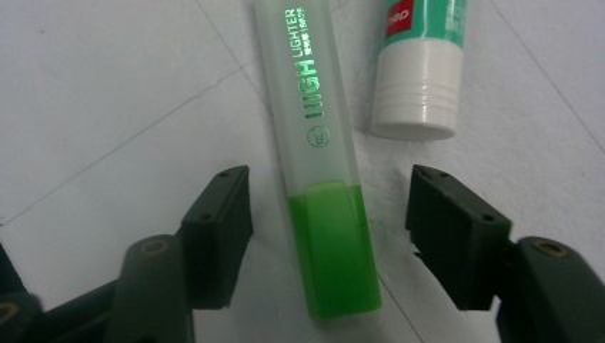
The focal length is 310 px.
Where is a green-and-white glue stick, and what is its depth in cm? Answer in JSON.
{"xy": [417, 65], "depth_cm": 9.1}
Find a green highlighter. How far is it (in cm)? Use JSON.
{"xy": [321, 177], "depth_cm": 9.9}
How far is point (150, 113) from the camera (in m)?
0.12
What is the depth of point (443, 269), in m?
0.08
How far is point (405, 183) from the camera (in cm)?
11.2
